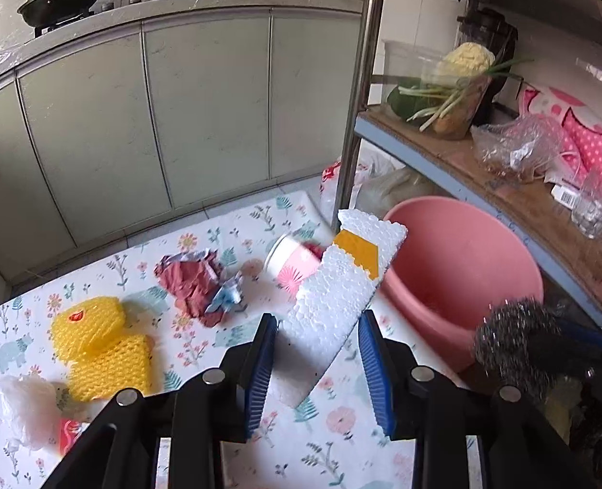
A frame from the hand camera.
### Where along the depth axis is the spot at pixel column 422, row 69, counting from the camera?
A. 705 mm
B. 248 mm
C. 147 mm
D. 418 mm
D.

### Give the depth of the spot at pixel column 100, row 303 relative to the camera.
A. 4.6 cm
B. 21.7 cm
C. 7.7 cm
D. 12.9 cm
B.

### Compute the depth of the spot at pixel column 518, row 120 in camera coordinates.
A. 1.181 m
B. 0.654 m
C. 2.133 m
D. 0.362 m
D.

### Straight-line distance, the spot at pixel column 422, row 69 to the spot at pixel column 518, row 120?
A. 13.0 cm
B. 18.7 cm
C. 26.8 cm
B.

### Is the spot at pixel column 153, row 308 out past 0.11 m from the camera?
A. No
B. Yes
B.

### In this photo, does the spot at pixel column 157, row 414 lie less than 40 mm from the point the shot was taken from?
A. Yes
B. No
B.

